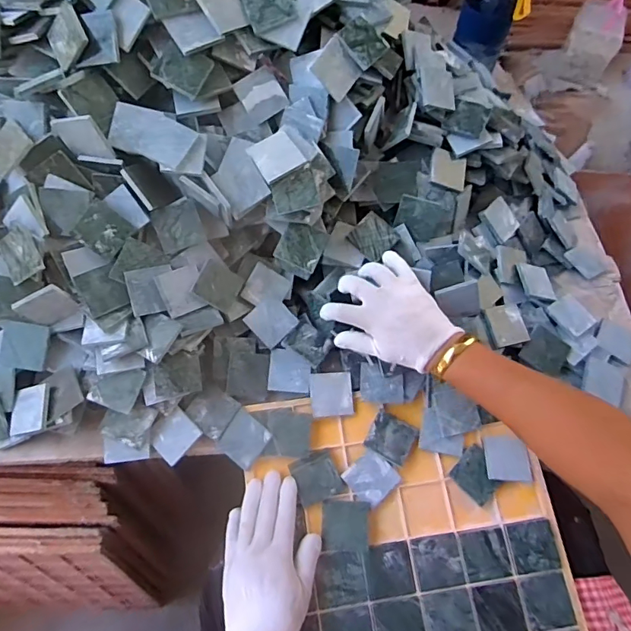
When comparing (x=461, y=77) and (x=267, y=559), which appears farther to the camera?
(x=461, y=77)

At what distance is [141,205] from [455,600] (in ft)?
1.739

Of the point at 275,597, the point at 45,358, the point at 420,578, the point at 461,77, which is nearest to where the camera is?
the point at 275,597

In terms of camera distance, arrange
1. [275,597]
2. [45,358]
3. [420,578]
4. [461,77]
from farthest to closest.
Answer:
1. [461,77]
2. [45,358]
3. [420,578]
4. [275,597]

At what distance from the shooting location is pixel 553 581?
18.91 inches

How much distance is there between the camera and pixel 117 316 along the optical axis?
0.510 m

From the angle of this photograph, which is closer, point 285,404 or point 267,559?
point 267,559

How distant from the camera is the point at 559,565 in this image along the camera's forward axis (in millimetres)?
486

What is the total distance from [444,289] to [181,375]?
319mm

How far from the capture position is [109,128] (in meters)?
0.501

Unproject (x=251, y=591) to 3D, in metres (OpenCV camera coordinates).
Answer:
(-0.061, 0.262, 0.441)

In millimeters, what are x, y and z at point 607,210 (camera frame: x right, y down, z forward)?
(686, -248, 1092)

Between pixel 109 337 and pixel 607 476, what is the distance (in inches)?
18.98

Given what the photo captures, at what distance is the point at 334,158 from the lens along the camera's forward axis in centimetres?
55.1

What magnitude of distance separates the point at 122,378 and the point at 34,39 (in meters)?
0.380

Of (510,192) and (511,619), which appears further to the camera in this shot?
(510,192)

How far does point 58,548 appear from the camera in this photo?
0.603m

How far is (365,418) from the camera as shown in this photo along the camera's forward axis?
1.772ft

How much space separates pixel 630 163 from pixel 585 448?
940 millimetres

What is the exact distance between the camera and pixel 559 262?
0.662 metres

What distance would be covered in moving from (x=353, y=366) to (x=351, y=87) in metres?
0.322

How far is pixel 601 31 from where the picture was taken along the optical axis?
2.938 feet

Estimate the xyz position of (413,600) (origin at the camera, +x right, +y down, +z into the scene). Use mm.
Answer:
(99, 288, 470)
